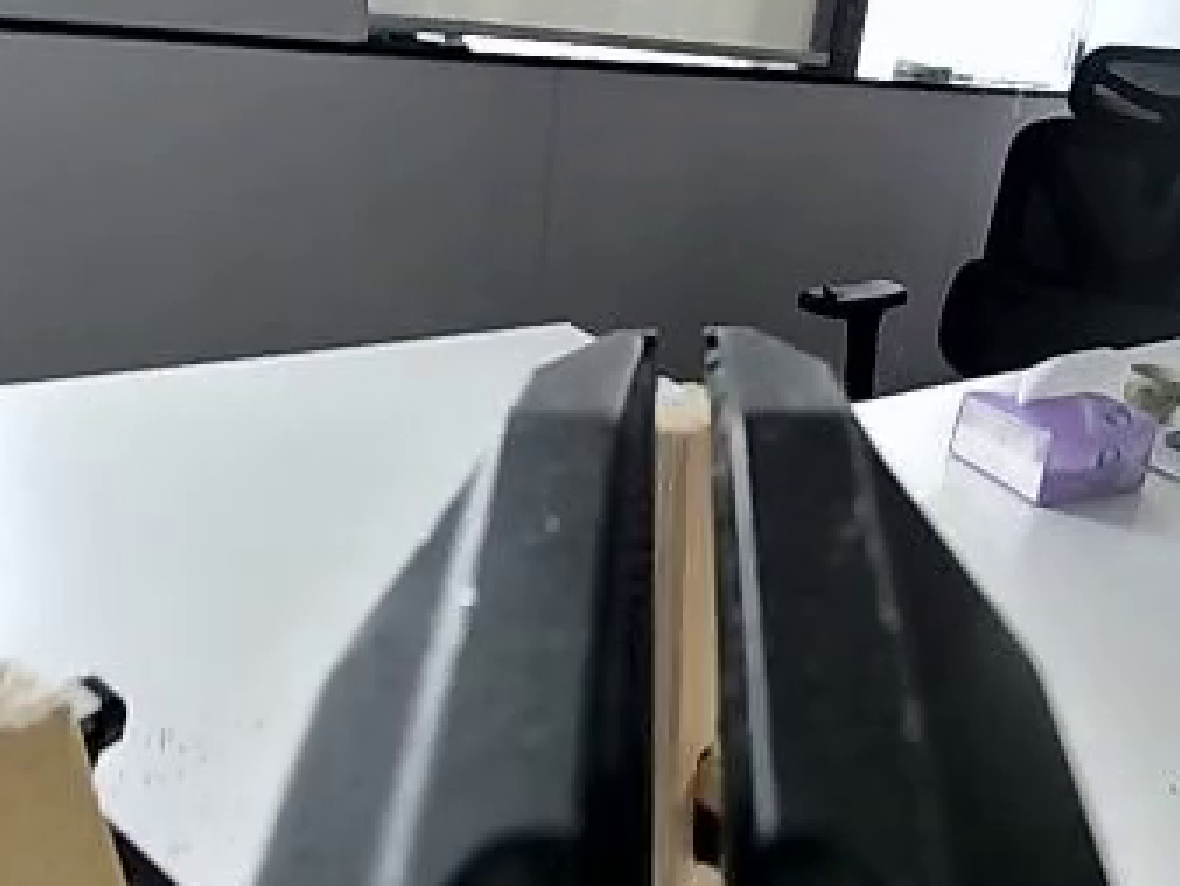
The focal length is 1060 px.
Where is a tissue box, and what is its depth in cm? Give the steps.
Position in the image: (1055, 450)
Edge pixels: (954, 446), (1150, 452)
Apparent size = √((1150 - 954)² + (452 - 446)²) = 196 px
Actual size ≈ 14.6 cm
Depth = focal length · actual size / apparent size = 1060 · 14.6 / 196 = 79.0 cm
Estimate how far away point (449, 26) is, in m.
1.639
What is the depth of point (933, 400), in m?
0.967
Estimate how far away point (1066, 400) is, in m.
0.816
